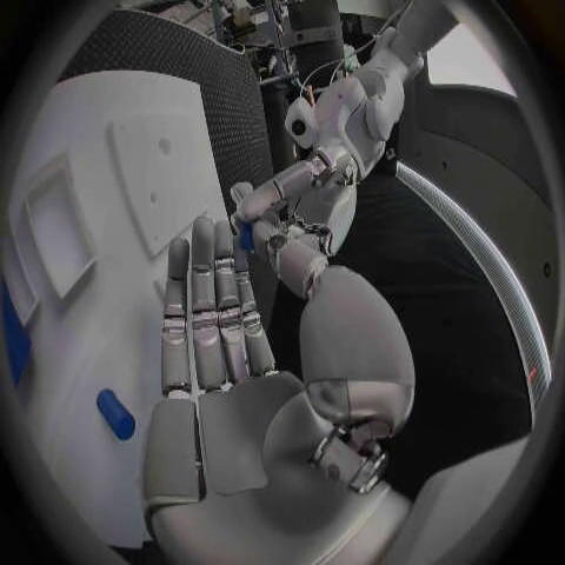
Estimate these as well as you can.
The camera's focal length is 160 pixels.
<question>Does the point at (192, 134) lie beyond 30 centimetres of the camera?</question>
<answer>no</answer>
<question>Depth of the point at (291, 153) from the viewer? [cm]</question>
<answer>roughly 123.5 centimetres</answer>
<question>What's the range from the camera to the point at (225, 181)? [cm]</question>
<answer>roughly 25.4 centimetres</answer>
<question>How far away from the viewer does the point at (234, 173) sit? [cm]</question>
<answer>roughly 28.3 centimetres</answer>
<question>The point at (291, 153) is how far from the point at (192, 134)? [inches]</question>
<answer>roughly 52.7 inches</answer>
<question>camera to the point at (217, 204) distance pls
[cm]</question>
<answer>roughly 23.0 centimetres</answer>
